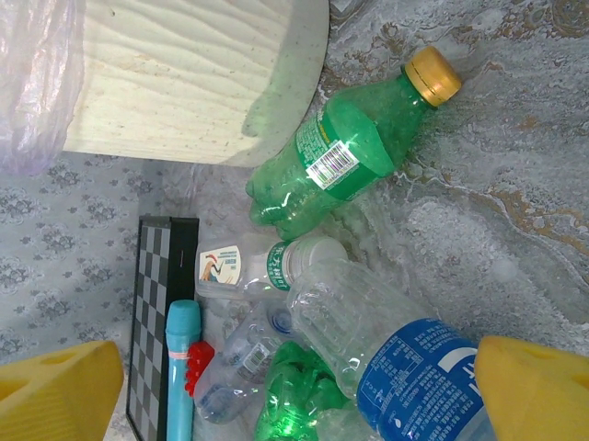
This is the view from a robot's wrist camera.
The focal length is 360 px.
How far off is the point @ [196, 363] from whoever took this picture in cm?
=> 45.0 centimetres.
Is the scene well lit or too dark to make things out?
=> Well lit
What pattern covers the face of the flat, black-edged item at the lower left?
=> Checkered
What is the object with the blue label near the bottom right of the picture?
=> It is a clear plastic bottle.
